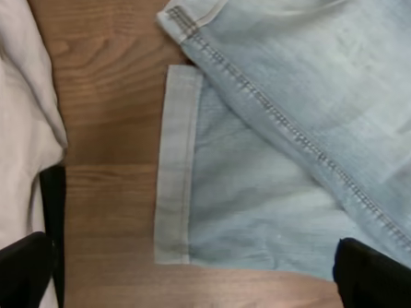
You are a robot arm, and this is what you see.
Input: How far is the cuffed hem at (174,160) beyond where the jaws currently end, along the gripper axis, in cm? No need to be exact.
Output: Approximately 19 centimetres.
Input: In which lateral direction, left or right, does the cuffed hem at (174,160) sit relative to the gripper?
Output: Left.
